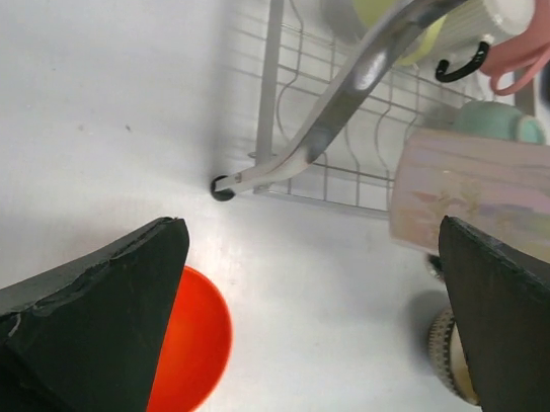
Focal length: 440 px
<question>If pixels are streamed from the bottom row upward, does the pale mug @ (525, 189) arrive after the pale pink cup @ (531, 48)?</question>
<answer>No.</answer>
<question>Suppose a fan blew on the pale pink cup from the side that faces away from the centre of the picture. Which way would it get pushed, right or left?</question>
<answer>Left.</answer>
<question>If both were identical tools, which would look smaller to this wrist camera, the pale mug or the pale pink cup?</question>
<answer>The pale pink cup.</answer>
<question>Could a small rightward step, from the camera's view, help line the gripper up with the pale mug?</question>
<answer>Yes.</answer>
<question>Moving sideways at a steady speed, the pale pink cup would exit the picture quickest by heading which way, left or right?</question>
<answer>Right.</answer>
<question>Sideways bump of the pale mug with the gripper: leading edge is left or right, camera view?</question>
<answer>Right.</answer>
